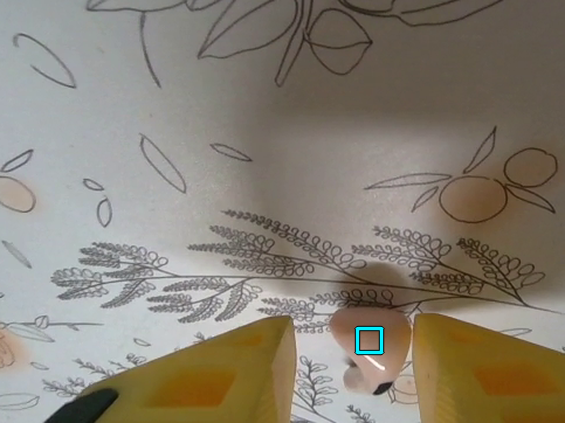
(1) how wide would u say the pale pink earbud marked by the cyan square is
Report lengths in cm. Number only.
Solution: 1.3
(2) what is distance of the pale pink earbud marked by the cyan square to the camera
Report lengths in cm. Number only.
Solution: 9.0
